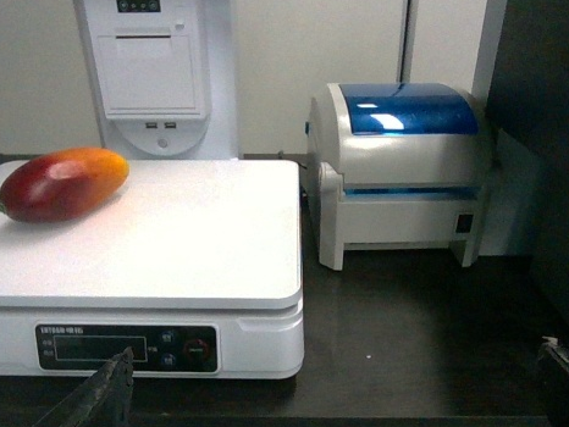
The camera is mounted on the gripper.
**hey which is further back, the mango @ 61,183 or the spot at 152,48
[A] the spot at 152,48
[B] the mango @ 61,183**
A

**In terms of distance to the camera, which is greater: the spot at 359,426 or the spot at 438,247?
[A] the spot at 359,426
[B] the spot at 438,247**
B

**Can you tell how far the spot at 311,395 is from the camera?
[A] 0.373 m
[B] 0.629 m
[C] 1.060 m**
A

